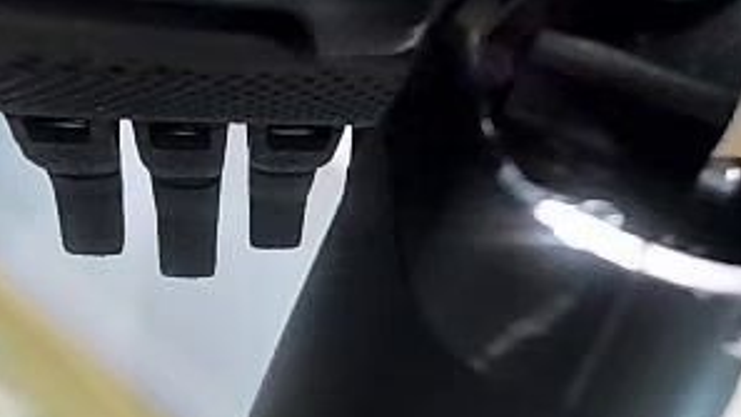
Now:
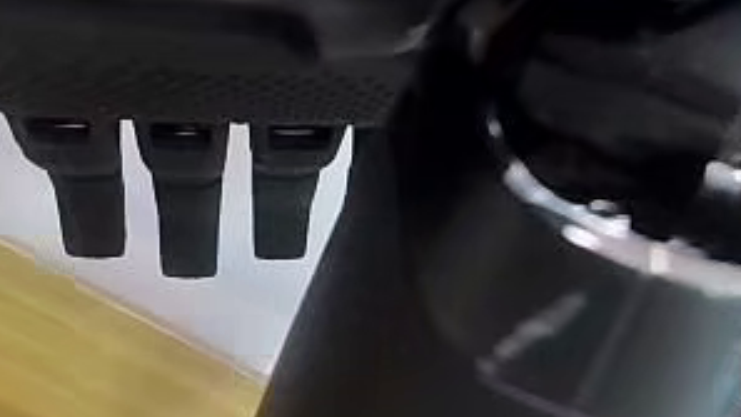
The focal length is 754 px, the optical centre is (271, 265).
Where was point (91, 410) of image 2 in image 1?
out of view
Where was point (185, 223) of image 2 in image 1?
on the gripper
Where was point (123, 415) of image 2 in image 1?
out of view
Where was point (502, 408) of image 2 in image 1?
on the gripper
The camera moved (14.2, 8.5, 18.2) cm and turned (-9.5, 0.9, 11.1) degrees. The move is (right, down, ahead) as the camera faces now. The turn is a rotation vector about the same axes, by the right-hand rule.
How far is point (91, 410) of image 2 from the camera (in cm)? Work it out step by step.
In image 1: out of view, so can't triangulate
Depth by eye ≈ 24.4 cm
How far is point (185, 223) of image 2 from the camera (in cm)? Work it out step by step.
In image 1: it moves with the camera, so can't triangulate
Depth by eye ≈ 21.0 cm
